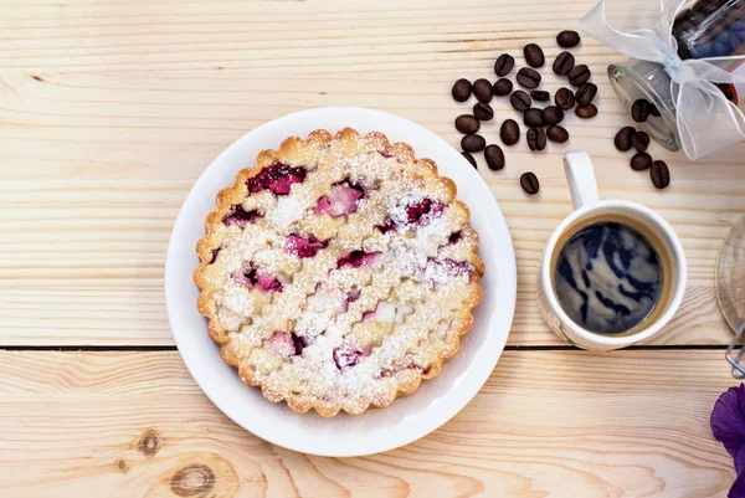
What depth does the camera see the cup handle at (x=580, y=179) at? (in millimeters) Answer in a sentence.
The cup handle at (x=580, y=179) lies at roughly 616 mm from the camera.
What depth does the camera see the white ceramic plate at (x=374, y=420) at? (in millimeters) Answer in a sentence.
The white ceramic plate at (x=374, y=420) lies at roughly 638 mm from the camera.
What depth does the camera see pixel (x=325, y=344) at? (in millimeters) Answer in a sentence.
Pixel (x=325, y=344) lies at roughly 627 mm from the camera.
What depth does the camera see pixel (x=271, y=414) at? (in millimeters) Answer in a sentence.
Pixel (x=271, y=414) lies at roughly 637 mm from the camera.
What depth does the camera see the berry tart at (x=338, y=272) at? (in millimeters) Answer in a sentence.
The berry tart at (x=338, y=272) lies at roughly 632 mm from the camera.
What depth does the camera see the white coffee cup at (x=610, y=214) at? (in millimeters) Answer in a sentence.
The white coffee cup at (x=610, y=214) lies at roughly 622 mm from the camera.
